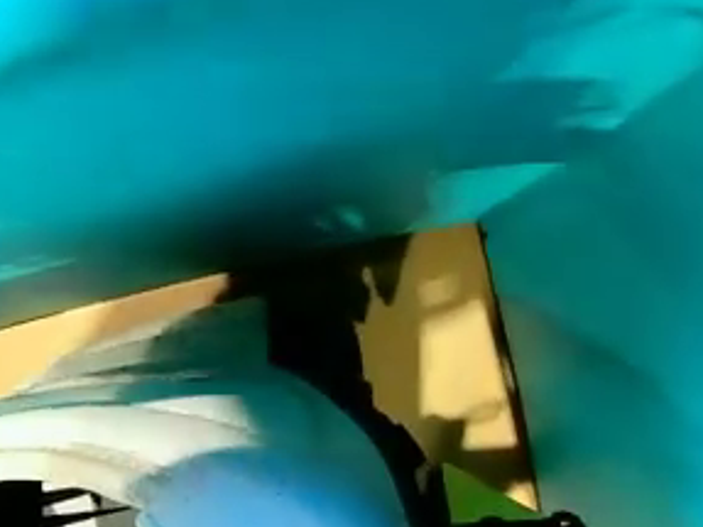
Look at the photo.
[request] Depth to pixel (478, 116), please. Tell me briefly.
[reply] About 74 mm from the camera.
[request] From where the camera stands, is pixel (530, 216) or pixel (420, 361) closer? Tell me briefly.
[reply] Going with pixel (530, 216).
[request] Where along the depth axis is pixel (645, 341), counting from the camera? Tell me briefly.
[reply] About 81 mm.
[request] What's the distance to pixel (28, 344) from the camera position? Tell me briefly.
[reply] Somewhere near 161 mm.
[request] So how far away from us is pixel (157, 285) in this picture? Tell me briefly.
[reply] Approximately 156 mm.
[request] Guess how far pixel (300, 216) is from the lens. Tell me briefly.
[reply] I'd estimate 115 mm.
